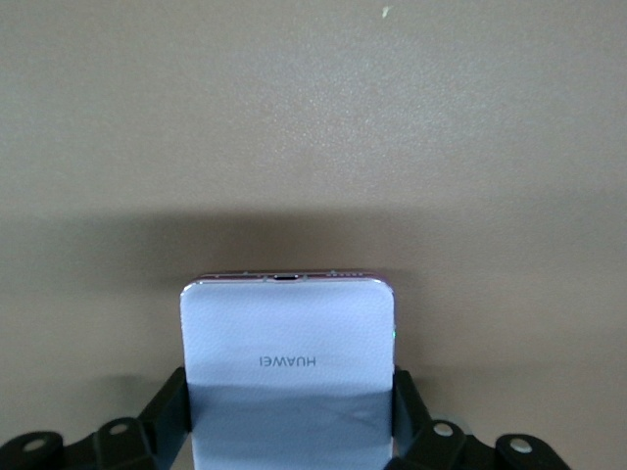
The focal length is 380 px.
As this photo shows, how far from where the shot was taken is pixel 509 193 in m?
0.139

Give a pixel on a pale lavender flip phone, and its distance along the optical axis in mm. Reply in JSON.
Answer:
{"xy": [286, 333], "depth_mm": 127}

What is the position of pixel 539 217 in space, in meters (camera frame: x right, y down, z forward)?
(0.083, -0.008, 0.141)

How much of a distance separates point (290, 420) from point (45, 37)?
6.12 inches

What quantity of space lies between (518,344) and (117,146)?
16.8cm

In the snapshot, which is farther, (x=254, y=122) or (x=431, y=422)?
(x=254, y=122)

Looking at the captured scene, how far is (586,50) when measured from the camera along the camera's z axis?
13.2 centimetres

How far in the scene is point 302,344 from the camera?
127 mm

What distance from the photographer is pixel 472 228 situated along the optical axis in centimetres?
14.1

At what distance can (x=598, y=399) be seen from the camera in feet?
0.499

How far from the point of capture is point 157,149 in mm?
134

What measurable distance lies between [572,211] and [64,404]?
0.686 ft

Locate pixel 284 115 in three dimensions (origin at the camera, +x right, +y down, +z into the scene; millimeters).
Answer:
(-11, -44, 133)

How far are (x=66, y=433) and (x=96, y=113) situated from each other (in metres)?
0.125

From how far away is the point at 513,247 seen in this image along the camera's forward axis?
14.2 centimetres

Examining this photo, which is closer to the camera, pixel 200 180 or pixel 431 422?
pixel 431 422

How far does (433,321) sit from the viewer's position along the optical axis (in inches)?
5.74

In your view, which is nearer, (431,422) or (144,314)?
(431,422)
